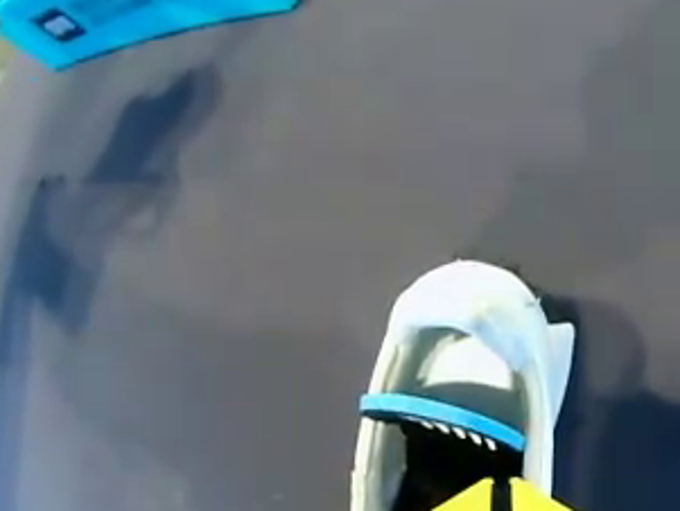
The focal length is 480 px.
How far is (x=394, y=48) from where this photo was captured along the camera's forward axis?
307 millimetres

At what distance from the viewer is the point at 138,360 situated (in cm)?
34.3

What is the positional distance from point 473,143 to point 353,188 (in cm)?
7.8

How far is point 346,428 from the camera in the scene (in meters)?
0.270

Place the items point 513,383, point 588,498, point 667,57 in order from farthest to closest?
point 667,57, point 588,498, point 513,383

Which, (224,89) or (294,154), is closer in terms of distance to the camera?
(294,154)

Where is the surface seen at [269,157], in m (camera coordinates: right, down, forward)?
(-0.051, -0.067, 0.325)

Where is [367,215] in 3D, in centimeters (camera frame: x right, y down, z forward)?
(1.6, -2.4, 28.9)

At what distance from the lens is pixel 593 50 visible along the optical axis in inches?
10.08

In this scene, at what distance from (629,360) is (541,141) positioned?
138 mm

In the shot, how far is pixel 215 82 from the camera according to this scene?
0.362m

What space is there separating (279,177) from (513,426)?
0.230 metres

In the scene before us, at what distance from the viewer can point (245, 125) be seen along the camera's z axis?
1.113 feet

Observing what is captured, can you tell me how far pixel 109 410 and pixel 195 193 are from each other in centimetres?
18.6

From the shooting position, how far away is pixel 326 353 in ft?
0.929

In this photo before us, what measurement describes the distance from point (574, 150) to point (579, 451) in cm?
17.5

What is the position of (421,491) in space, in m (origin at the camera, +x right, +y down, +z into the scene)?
(0.026, 0.089, 0.163)

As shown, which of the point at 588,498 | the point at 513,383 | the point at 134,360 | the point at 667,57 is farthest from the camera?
the point at 134,360

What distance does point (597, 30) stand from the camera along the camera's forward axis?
0.844ft

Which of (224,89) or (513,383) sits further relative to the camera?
(224,89)

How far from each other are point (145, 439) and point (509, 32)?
1.274ft

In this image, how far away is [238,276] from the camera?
31.6 cm

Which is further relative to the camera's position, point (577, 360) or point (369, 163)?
point (369, 163)
